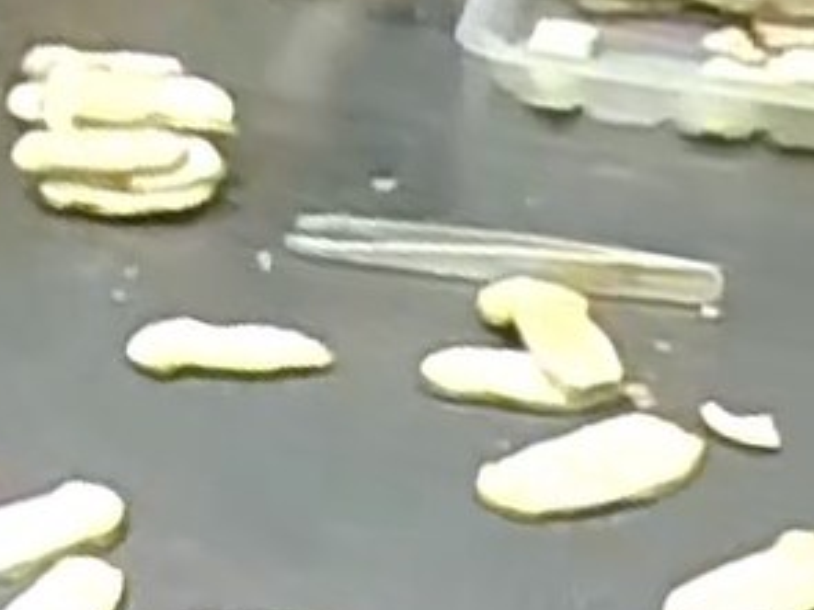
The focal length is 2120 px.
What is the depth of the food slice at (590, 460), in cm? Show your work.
Opposite edges: (480, 500), (703, 438)
Actual size ≈ 5.3 cm
Size in pixels = √((703 − 480)² + (500 − 438)²) = 231 px
Depth = focal length × actual size ÷ size in pixels = 2120 × 5.3 ÷ 231 = 48.6 cm
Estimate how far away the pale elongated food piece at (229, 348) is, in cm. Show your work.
Opposite edges: (124, 349), (330, 349)
Actual size ≈ 5.0 cm
Size in pixels = 330 − 124 = 206 px
Depth = focal length × actual size ÷ size in pixels = 2120 × 5.0 ÷ 206 = 51.5 cm
